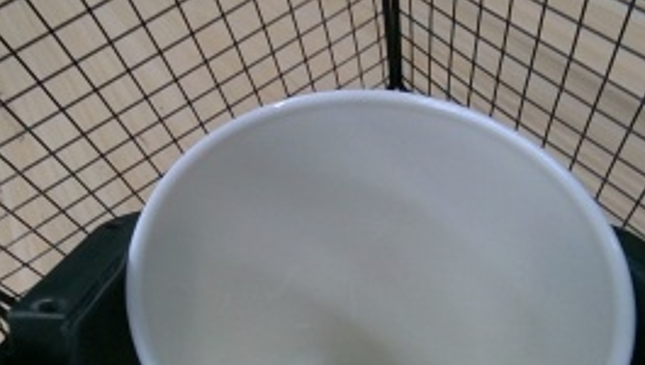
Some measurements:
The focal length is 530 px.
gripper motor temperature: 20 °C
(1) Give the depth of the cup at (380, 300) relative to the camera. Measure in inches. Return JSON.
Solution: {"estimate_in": 4.3}
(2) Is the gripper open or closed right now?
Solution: The dark parts at the left and right edges, which look like the gripper's jaws, are spread apart, so it appears open.
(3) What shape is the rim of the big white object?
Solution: Its rim is rounded, and looks like an oval from this angle.
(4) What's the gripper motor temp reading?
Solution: The gripper motor temperature reads 20 °C.
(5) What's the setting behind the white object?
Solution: There's a black wire mesh with a light, wood-look surface visible through it.
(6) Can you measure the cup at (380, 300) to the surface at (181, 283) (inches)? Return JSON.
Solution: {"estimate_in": 1.8}
